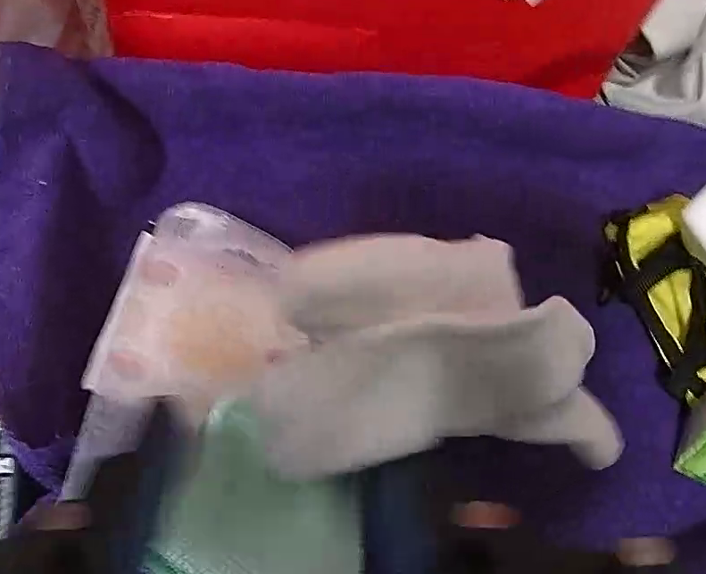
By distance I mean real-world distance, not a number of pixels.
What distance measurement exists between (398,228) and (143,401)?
0.112 m

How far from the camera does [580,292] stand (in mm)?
219

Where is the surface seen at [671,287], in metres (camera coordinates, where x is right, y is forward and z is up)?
(0.144, 0.217, -0.001)

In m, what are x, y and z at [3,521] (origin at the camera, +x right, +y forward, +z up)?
(-0.103, 0.130, -0.073)

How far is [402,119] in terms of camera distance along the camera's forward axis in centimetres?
20.9

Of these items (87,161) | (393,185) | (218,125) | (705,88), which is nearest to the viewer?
(87,161)

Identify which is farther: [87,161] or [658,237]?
[658,237]

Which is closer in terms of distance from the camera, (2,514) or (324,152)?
(2,514)

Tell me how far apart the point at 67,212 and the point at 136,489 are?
0.329 ft

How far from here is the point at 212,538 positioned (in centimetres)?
10.2

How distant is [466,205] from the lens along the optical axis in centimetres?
22.1

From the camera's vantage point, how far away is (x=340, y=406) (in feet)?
0.351

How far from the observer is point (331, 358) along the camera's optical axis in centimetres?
10.8

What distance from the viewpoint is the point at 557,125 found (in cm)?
22.5

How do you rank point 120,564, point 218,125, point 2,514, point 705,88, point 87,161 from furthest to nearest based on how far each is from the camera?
point 705,88
point 218,125
point 87,161
point 2,514
point 120,564

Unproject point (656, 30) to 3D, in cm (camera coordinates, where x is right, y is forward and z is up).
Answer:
(15.8, 22.5, 12.5)

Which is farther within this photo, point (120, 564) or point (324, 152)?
point (324, 152)

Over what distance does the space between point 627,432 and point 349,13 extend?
0.628ft

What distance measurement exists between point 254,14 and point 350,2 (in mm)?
34

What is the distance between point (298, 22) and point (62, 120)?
9.0cm

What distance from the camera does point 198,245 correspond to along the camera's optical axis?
0.505ft

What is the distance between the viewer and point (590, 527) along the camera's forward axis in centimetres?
17.7

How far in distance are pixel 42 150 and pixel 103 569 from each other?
13.1 centimetres
